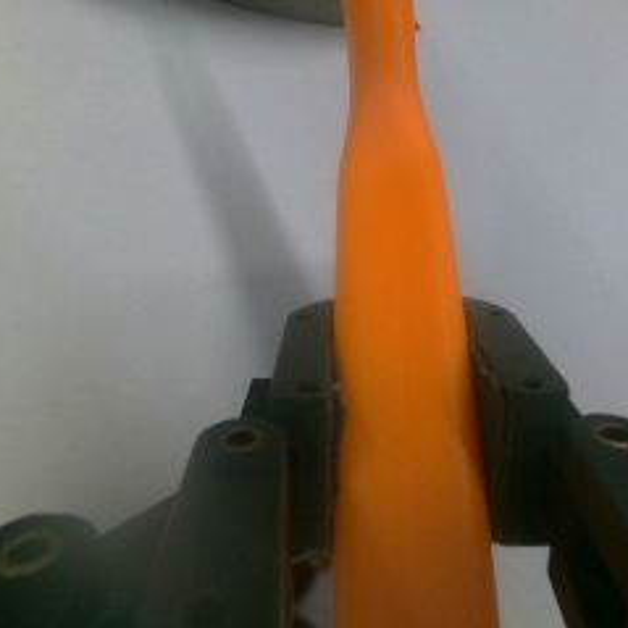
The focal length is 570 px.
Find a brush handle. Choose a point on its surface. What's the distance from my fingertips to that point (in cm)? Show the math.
Where the fingertips would meet: at (391, 347), depth: about 11.2 cm
Brush handle: at (395, 198), depth: about 9.4 cm
Forward = object depth - fingertip depth = 9.4 - 11.2 = -1.8 cm
Right of the fingertips: about -0.1 cm
Down from the fingertips: about -2.5 cm
Straight-line distance = sqrt(forward^2 + right^2 + down^2) = sqrt((-1.8)^2 + (-0.1)^2 + (-2.5)^2) = 3.1 cm
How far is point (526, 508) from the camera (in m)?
0.077
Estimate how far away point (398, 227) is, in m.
0.092
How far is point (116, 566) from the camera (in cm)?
6.1
